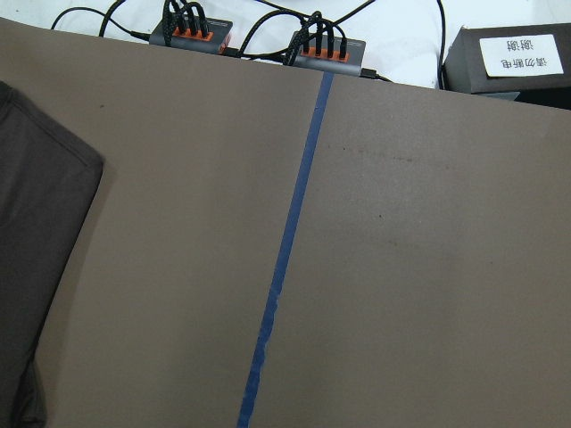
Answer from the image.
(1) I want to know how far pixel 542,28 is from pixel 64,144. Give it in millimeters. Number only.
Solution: 517
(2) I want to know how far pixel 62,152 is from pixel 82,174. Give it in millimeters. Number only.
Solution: 34
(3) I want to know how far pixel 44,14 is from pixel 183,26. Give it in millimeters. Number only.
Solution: 230
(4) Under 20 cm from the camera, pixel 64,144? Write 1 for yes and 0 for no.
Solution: 0
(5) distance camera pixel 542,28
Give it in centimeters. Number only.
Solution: 44.8
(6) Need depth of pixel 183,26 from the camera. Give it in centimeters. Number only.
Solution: 51.2
